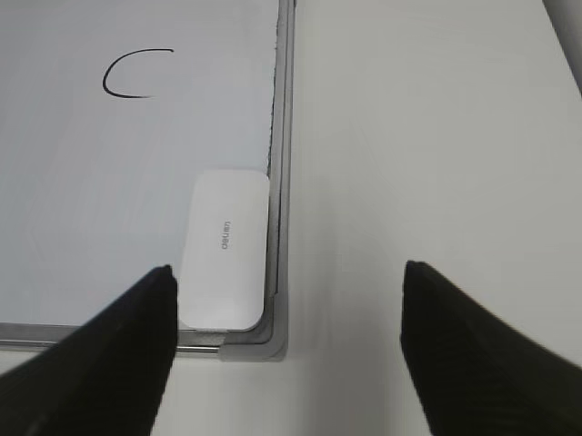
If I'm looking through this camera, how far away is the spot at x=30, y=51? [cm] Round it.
About 47 centimeters.
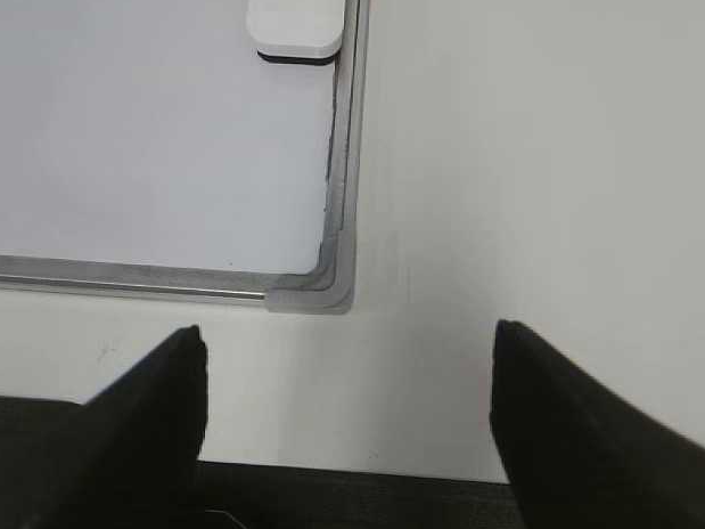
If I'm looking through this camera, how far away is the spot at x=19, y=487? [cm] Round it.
About 7 centimeters.
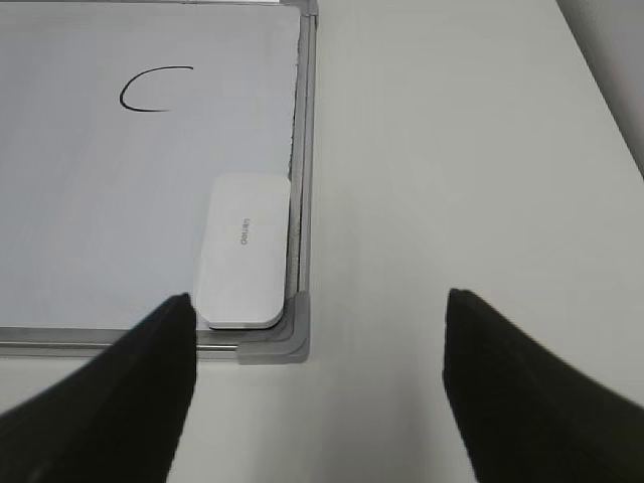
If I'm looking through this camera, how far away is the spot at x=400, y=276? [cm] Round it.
About 37 centimeters.
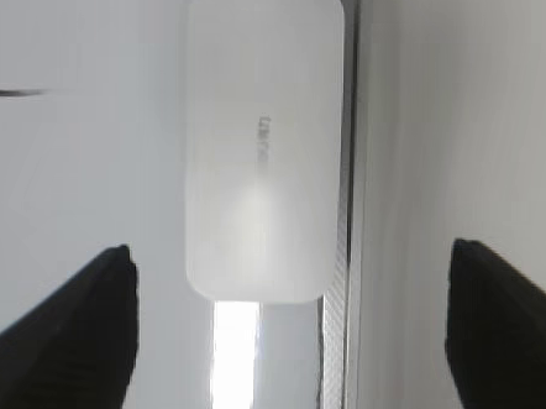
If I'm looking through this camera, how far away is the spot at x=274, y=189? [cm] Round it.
About 25 centimeters.
